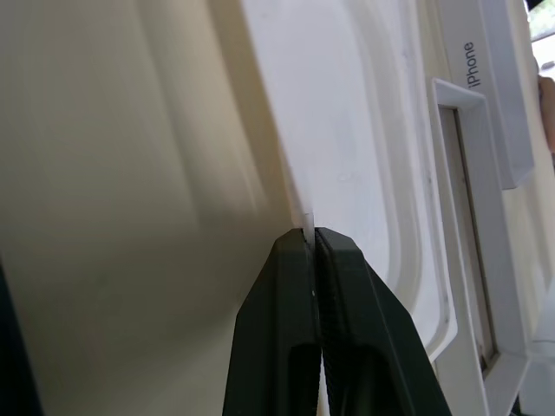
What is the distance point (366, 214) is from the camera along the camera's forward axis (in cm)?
14.3

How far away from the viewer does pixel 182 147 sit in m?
0.096

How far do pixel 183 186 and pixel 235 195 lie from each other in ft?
0.054

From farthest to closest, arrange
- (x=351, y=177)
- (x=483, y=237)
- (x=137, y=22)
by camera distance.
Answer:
(x=483, y=237) > (x=351, y=177) > (x=137, y=22)

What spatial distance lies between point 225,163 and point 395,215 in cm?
9.0

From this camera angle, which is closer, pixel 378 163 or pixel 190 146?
pixel 190 146

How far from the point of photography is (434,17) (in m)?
0.274

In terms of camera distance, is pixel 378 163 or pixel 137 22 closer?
pixel 137 22

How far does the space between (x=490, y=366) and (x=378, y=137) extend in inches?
9.88

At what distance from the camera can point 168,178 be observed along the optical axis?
91mm

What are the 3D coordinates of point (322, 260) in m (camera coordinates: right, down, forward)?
(0.010, 0.012, 0.080)

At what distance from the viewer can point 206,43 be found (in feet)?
0.335

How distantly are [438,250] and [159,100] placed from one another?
0.147m

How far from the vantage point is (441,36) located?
285 millimetres

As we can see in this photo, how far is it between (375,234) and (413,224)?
0.029 metres

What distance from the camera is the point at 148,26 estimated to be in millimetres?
93

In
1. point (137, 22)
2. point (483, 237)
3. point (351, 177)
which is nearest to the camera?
point (137, 22)

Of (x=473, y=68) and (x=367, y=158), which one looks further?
(x=473, y=68)

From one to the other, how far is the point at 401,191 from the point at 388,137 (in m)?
0.027

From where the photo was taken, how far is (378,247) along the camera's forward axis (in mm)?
146

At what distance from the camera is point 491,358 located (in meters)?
0.297

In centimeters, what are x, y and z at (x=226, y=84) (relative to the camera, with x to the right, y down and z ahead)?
(-1.6, -3.8, 10.4)

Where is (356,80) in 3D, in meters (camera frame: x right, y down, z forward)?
(0.034, -0.057, 0.150)
